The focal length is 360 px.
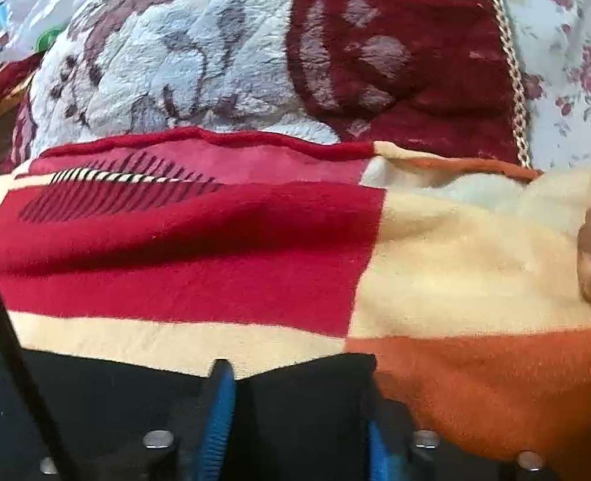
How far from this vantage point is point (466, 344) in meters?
0.11

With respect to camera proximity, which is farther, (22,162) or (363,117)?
(22,162)

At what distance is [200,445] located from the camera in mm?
71

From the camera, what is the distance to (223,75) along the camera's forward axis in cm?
22.5

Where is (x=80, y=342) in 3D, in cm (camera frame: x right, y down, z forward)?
(-10.5, 4.7, 14.6)

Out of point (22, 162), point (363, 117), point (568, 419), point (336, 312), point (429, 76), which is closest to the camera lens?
point (568, 419)

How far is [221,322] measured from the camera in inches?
5.77

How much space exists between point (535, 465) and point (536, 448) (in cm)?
3.9

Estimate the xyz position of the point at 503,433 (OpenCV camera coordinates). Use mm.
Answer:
(72, 63, 93)

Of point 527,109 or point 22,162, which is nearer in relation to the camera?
point 527,109

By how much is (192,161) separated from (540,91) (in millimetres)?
238

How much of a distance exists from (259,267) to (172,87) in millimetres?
167

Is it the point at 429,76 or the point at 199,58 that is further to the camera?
the point at 199,58

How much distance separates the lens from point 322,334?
0.14 metres

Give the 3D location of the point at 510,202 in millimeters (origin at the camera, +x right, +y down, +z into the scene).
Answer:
(106, -21, 153)

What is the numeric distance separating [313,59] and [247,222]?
12.2 cm

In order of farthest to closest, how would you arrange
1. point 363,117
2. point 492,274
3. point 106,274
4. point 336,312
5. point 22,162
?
1. point 22,162
2. point 363,117
3. point 106,274
4. point 336,312
5. point 492,274

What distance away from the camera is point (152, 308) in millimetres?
154

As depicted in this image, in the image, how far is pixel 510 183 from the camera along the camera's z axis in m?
0.17

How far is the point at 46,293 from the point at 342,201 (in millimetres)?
172

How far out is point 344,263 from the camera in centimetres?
15.2

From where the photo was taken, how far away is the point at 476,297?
4.51 inches

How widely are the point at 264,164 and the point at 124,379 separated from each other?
0.460 ft
